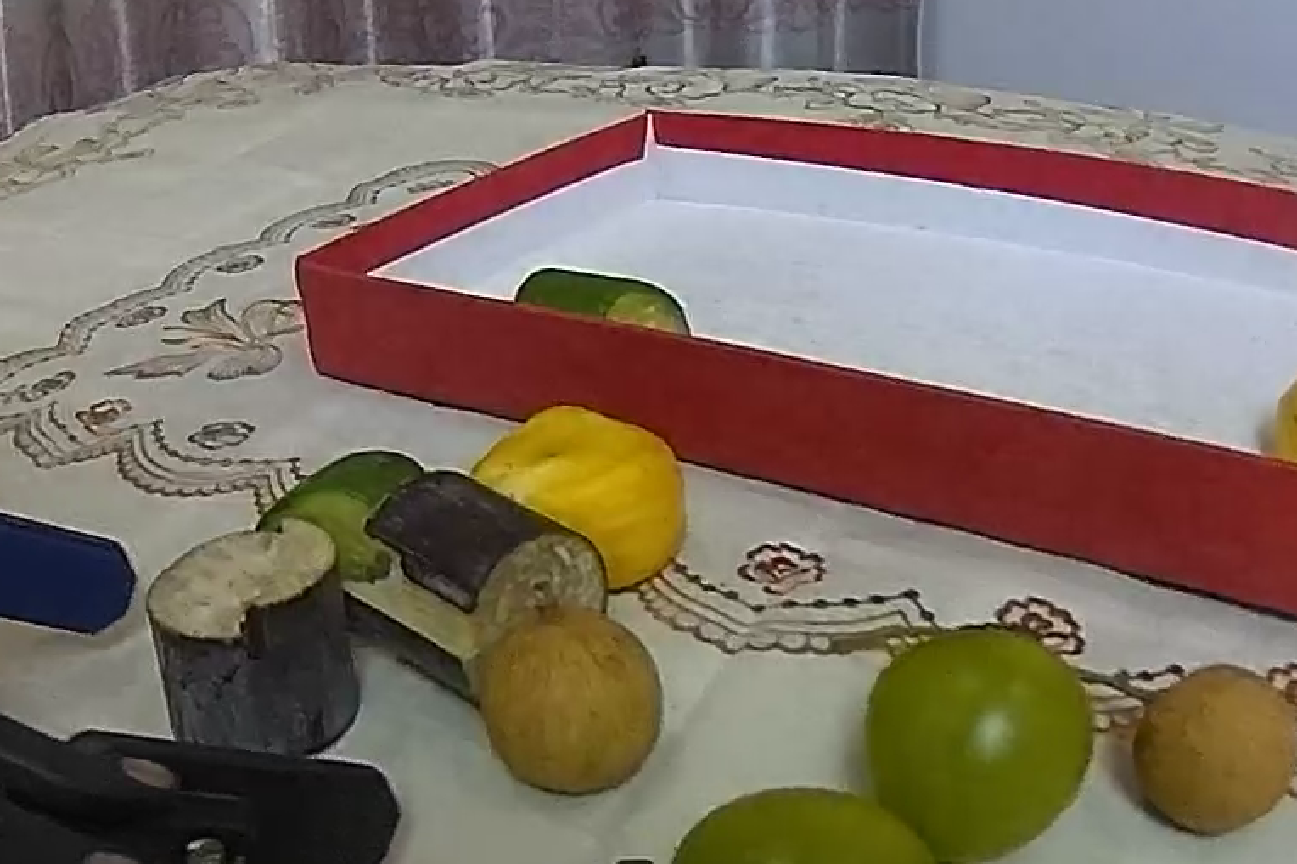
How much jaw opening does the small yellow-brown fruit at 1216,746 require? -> about 2.7 centimetres
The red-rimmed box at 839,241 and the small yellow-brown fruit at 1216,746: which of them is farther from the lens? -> the red-rimmed box
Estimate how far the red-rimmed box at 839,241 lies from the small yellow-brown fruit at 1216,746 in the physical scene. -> about 27.9 centimetres
